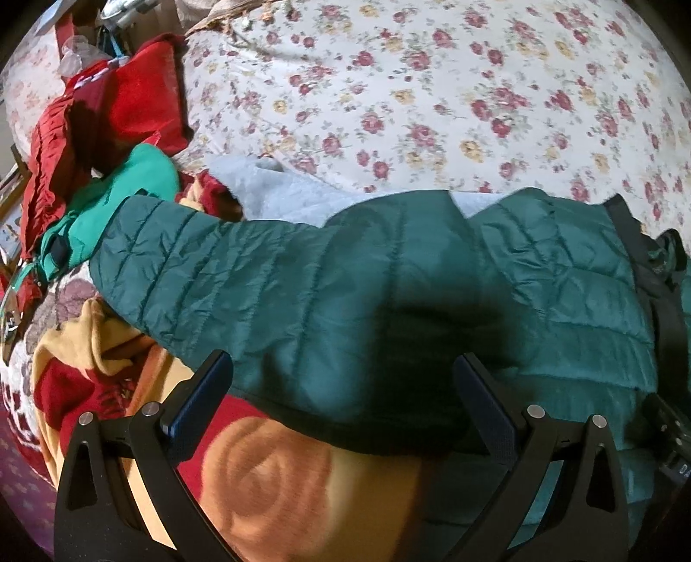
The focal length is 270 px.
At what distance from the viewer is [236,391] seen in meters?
0.146

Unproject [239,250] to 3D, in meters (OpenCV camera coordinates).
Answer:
(-0.089, -0.029, 0.220)

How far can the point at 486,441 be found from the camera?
0.236ft

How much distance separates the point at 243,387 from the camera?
0.474ft

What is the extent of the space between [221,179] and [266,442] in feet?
0.937

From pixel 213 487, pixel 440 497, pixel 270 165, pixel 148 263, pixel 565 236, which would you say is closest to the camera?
pixel 440 497

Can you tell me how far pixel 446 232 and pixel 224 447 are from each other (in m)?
0.209

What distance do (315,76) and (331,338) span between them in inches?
14.15

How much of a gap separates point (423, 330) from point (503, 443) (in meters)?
0.074

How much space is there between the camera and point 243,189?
0.894 ft

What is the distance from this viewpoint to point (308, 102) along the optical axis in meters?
0.299

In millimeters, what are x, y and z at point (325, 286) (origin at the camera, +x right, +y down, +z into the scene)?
(-9, 2, 150)

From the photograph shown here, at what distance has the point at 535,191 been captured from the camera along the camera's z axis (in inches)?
7.03

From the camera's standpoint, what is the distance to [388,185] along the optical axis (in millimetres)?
286

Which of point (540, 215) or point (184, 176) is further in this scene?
point (184, 176)

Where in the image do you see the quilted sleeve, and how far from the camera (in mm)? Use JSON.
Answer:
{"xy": [225, 276], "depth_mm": 206}

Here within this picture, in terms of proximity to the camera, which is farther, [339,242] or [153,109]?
[153,109]

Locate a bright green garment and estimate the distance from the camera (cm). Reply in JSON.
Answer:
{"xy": [143, 182], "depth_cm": 27.1}

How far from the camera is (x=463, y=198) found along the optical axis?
23.2 cm
